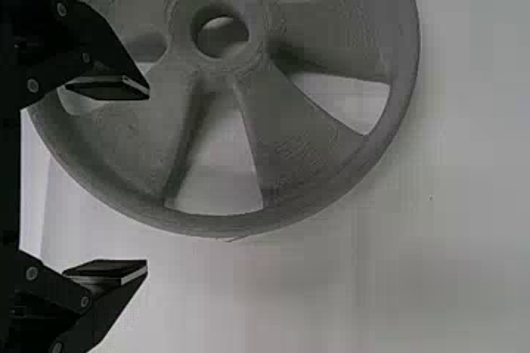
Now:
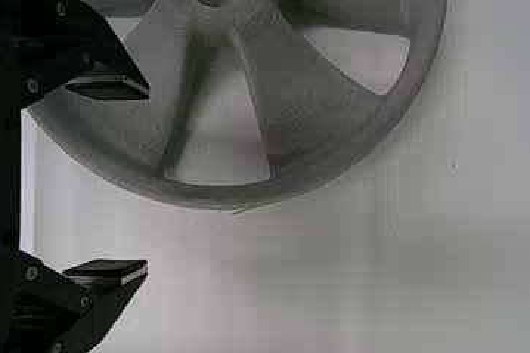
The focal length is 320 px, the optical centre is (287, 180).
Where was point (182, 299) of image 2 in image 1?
[177, 322]
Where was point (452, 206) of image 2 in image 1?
[430, 235]
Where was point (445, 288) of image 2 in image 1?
[426, 314]
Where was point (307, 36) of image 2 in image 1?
[297, 82]
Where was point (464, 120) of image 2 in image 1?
[439, 157]
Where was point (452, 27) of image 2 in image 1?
[427, 75]
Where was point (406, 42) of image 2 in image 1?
[386, 87]
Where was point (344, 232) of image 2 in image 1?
[331, 260]
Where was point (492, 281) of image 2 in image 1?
[470, 307]
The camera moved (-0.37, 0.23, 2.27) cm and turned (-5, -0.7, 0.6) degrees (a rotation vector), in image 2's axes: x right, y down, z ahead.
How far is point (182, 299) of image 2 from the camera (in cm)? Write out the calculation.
In image 1: (177, 322)
Lens distortion: small
Corrected for the turn = (177, 322) rotated by (5, 0.7, -0.6) degrees = (186, 290)
Shift in y = 290 - 299 = -9 px, too small to triangulate
Depth by eye ≈ 24.3 cm
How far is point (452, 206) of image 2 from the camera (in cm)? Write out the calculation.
In image 1: (430, 235)
Lens distortion: small
Corrected for the turn = (430, 235) rotated by (5, 0.7, -0.6) degrees = (434, 205)
Shift in x = 434 - 452 = -18 px
Pixels from centre = 434 - 287 = 147 px
Depth = (focal length × move right - pixels from centre × move ahead) / shift = (320 × (-0.37) - 147 × 2.27) / (-18) = (-118.4 - 333.69) / (-18) = -452.09 / (-18) = 25.1 cm
